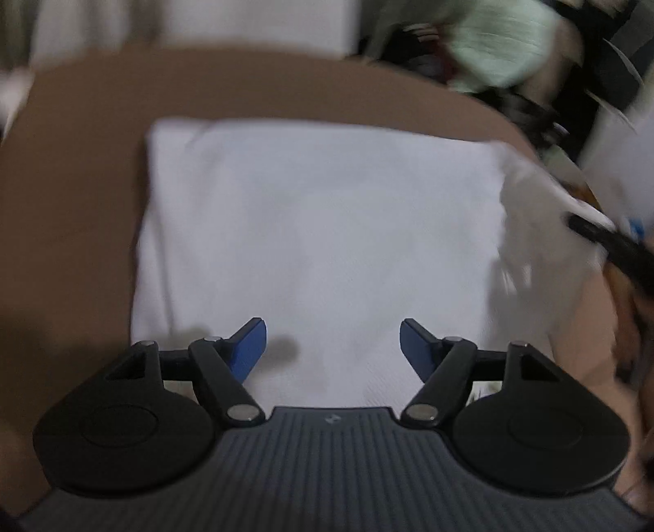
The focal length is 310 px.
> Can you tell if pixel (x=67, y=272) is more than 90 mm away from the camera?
yes
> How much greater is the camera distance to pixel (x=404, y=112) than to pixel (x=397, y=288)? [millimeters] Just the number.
172
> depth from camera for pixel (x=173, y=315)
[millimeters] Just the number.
201
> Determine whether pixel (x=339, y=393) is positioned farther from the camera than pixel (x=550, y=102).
no
